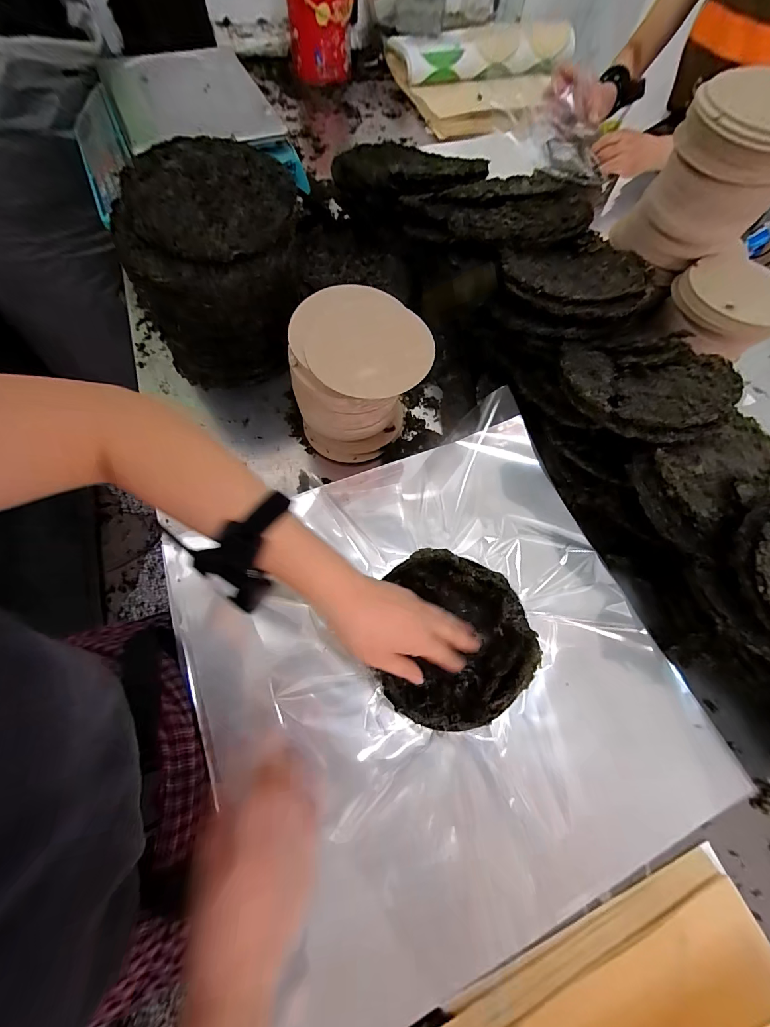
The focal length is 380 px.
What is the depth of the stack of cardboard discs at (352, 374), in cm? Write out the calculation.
Endpoints: (361, 285), (361, 463)
Actual span ≈ 22.6 cm
Span in pixels = 463 - 285 = 178 px
Distance = focal length * actual span / span in pixels = 380 * 22.6 / 178 = 48.2 cm
